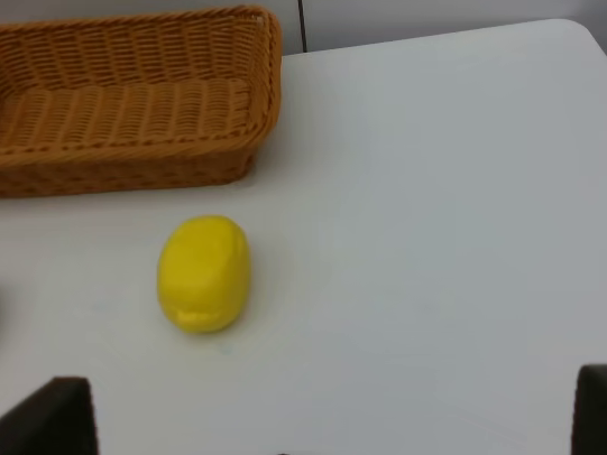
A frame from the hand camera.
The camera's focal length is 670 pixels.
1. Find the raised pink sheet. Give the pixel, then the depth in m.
I don't see any raised pink sheet in this image.
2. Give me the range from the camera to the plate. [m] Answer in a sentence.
The camera can't see the plate from here.
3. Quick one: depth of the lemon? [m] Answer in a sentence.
Seen from the camera, the lemon lies at a depth of 0.419 m.
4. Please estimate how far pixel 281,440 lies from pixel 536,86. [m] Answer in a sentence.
The vector from pixel 281,440 to pixel 536,86 has a length of 0.396 m.
